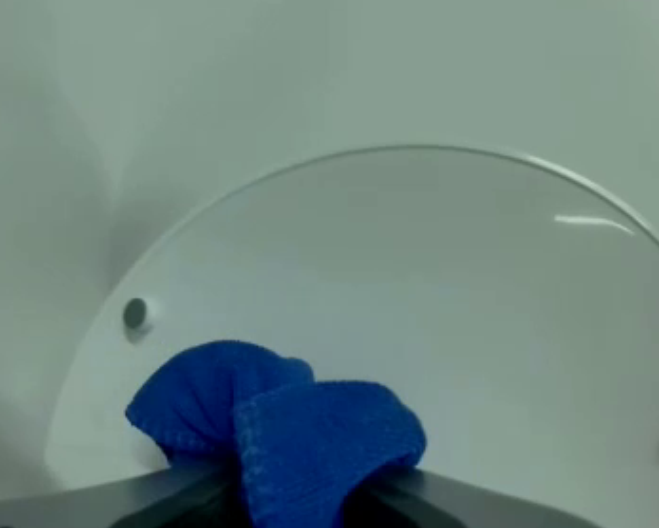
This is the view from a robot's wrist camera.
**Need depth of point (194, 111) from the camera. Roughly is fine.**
0.47 m

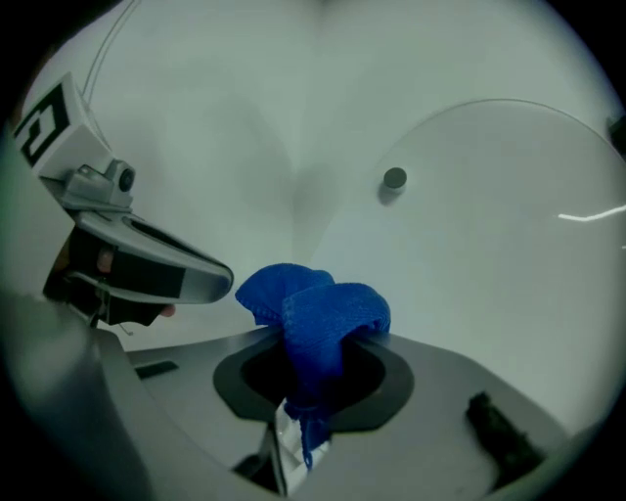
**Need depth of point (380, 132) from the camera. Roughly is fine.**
0.32 m

